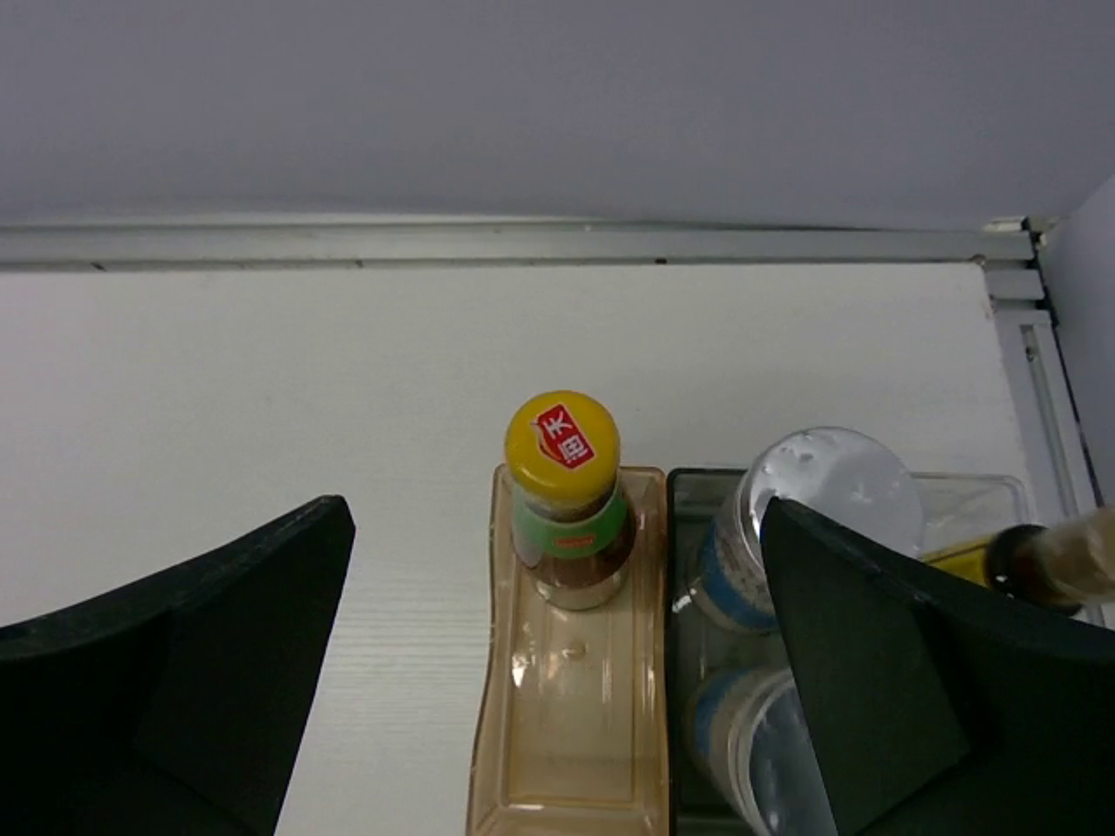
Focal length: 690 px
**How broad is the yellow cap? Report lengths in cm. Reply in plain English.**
Approximately 3.1 centimetres.

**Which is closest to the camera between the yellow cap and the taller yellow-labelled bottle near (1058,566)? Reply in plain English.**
Closer: the yellow cap

